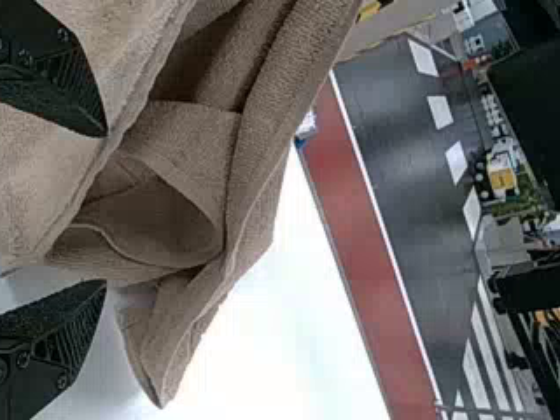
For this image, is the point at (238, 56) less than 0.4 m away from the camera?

Yes

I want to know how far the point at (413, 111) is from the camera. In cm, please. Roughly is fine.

That's 517 cm.

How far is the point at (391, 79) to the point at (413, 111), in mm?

It's about 763 mm.

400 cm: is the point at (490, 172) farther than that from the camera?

Yes

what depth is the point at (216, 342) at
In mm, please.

Around 356 mm.

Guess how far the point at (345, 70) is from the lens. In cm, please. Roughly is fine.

Roughly 336 cm.

